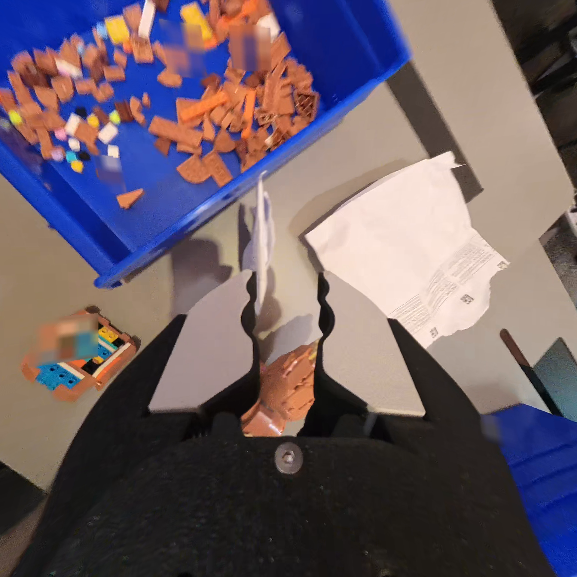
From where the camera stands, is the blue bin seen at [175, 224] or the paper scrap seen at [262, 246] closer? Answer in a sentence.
The blue bin is in front.
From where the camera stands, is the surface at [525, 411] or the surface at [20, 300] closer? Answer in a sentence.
The surface at [20, 300] is in front.
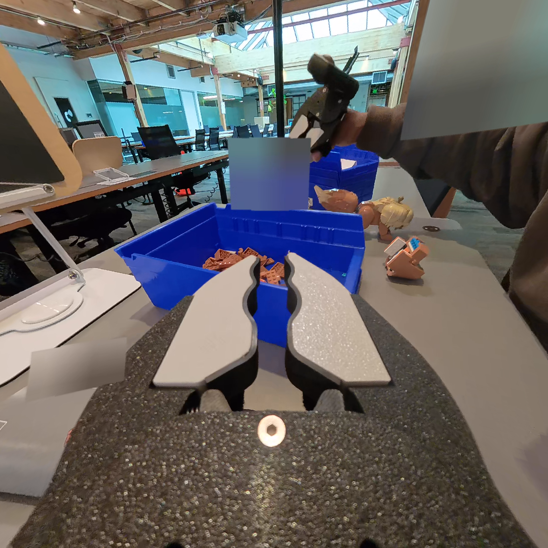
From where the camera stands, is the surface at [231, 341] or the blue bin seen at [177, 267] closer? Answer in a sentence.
The surface at [231, 341] is in front.
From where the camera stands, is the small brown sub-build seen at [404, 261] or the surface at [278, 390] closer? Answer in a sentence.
The surface at [278, 390] is in front.
